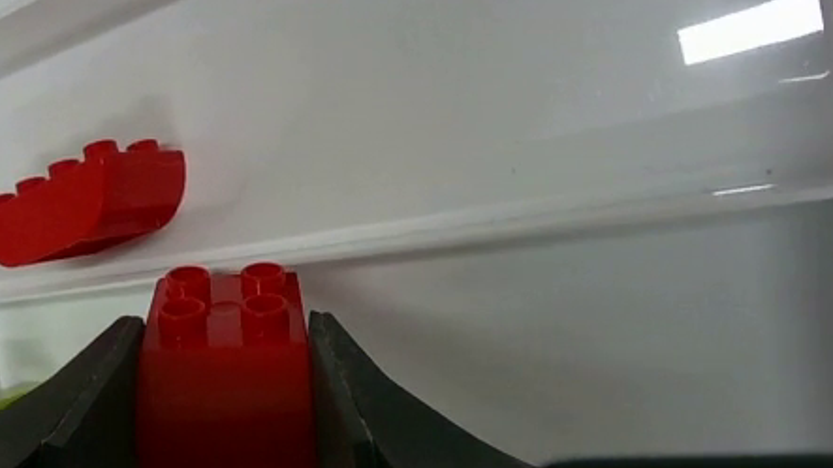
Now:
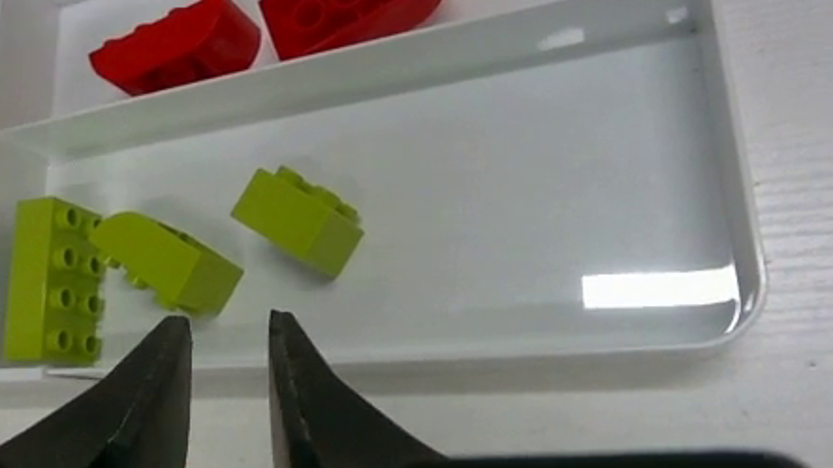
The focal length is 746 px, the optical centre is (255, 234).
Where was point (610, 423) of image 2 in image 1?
out of view
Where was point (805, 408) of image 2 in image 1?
out of view
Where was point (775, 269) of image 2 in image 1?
out of view
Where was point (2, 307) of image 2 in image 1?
out of view
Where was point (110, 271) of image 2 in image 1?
hidden
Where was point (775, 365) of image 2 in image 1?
out of view
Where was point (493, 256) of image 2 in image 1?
out of view
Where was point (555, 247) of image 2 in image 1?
out of view
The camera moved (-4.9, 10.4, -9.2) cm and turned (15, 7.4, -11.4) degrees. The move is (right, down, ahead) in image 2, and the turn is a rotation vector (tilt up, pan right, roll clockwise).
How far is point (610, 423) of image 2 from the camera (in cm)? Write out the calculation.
Same point in image 1: out of view, so can't triangulate
Depth ≈ 21.1 cm
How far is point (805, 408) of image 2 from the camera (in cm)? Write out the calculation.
Same point in image 1: out of view, so can't triangulate
Depth ≈ 19.1 cm
